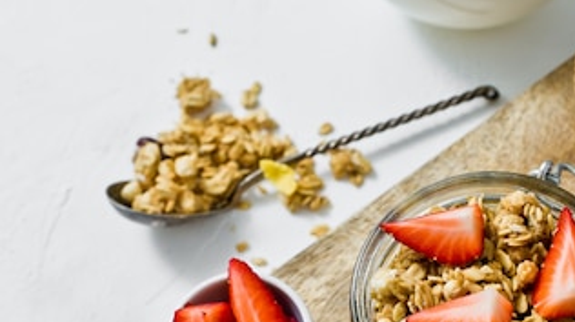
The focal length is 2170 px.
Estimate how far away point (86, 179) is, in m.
0.82
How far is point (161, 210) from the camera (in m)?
0.79
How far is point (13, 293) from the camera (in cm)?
80.4
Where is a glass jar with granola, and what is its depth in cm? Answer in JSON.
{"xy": [494, 317], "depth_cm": 66.9}
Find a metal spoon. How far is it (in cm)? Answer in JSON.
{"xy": [295, 157], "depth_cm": 80.0}
